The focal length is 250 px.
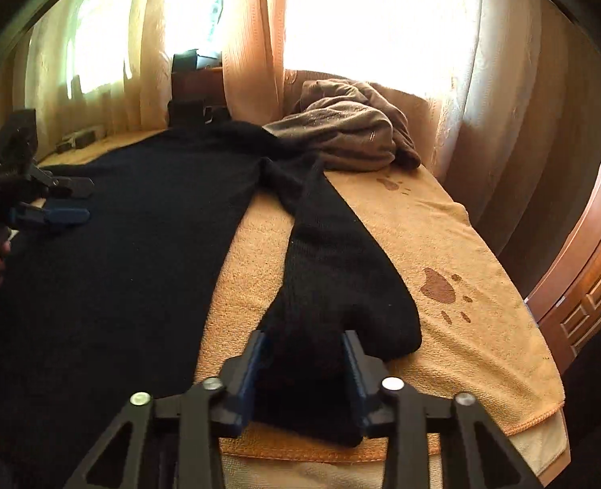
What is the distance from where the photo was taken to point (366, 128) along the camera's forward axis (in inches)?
15.19

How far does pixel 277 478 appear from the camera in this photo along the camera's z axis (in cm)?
8.2

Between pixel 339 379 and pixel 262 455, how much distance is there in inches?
2.38

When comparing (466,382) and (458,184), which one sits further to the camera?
(458,184)

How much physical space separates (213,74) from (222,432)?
67.5 centimetres

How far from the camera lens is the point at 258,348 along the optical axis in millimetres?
99

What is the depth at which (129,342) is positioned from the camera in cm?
12.8

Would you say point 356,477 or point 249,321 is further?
point 249,321

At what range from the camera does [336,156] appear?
382 millimetres

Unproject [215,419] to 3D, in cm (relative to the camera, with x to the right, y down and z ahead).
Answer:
(-2.7, 5.3, 5.8)

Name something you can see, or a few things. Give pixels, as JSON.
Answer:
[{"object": "orange towel", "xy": [479, 319]}]

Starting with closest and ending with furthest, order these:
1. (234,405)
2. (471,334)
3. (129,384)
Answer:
(234,405), (129,384), (471,334)

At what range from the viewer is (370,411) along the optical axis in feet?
0.20

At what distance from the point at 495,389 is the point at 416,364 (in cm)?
8.0

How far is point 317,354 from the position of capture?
0.12 meters

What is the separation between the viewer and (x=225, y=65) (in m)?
0.44

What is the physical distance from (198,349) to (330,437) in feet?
0.32

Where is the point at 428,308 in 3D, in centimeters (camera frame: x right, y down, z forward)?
(10.9, 5.2, 18.4)
